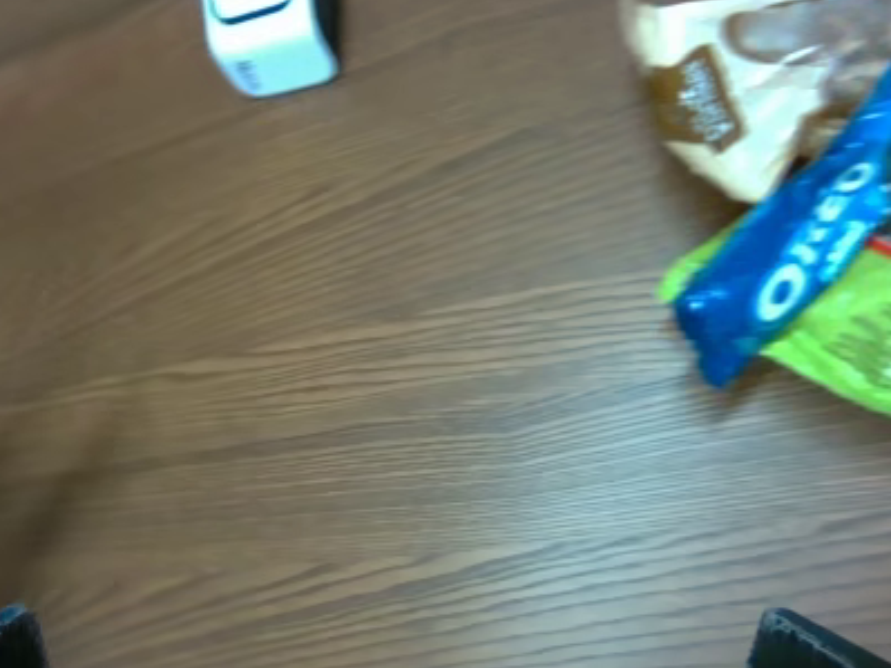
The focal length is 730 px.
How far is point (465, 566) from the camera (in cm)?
45.6
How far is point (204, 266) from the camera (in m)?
0.590
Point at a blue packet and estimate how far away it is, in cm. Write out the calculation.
Position in the image: (798, 237)
Edge pixels: (809, 166), (877, 228)
Apparent size = sqrt((877 - 809)**2 + (228 - 166)**2) = 92 px
Actual size ~ 4.5 cm
Depth = focal length * actual size / apparent size = 730 * 4.5 / 92 = 35.7 cm
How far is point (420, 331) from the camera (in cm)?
50.4
